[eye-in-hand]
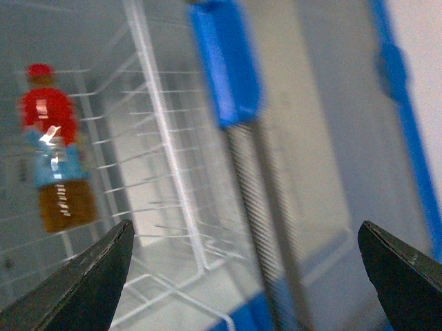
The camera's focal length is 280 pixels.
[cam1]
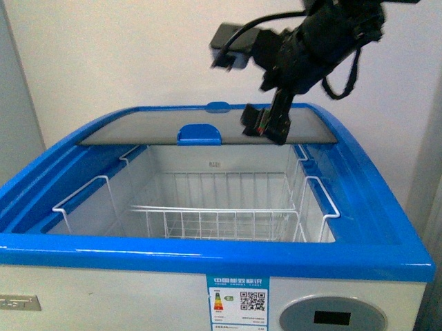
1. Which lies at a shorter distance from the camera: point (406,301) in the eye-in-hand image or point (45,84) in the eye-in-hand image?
point (406,301) in the eye-in-hand image
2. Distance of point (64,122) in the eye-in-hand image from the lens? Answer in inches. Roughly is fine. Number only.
14
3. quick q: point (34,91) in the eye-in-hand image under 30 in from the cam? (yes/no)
Yes.
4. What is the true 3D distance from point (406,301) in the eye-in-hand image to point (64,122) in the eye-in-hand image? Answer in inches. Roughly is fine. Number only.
15
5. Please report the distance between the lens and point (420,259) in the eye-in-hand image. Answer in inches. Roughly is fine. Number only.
3
